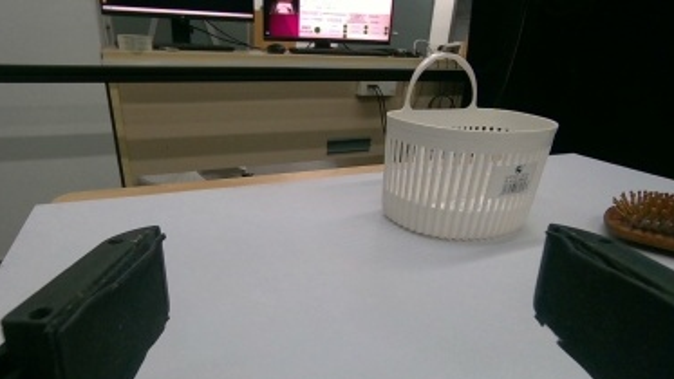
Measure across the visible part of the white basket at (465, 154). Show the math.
True span ≈ 14.0 cm
Opposite edges: (387, 127), (538, 177)
Span in pixels = √((538 − 387)² + (177 − 127)²) = 159 px
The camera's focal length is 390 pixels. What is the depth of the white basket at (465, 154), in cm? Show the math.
Distance = focal length × true span ÷ span in pixels = 390 × 14.0 ÷ 159 = 34.3 cm
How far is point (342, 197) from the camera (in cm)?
44.9
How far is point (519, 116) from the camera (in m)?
0.402
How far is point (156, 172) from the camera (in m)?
1.454
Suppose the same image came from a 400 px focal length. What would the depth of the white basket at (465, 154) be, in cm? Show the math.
Distance = focal length × true span ÷ span in pixels = 400 × 14.0 ÷ 159 = 35.2 cm
